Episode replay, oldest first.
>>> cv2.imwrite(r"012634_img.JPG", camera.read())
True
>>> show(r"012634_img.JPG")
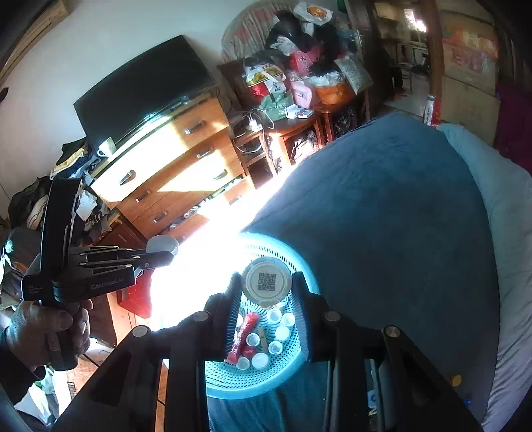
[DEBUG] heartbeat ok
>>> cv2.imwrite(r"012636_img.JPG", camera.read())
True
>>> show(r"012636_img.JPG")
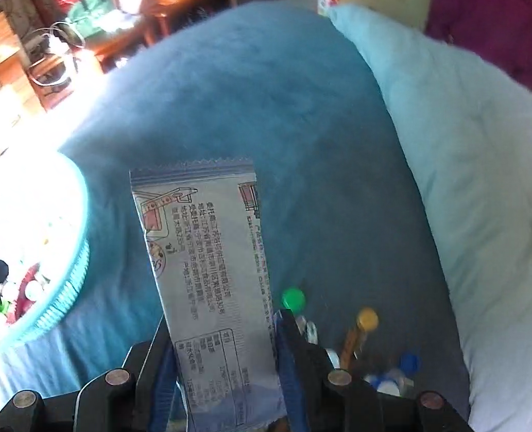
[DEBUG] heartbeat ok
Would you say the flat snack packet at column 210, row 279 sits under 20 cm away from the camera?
yep
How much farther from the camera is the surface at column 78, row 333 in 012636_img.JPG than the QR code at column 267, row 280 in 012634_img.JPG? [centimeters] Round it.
25
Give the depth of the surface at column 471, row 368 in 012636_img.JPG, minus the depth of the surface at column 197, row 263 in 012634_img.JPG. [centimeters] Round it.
-17
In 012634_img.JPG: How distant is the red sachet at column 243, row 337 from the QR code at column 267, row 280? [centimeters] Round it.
36
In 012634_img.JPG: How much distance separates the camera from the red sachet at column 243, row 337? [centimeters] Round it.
40
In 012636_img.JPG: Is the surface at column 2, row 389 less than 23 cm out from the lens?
nope
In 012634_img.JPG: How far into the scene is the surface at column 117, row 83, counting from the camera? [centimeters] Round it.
75
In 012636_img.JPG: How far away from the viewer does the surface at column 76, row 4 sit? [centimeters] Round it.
105
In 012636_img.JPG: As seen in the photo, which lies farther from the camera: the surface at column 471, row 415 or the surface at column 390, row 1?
surface at column 390, row 1
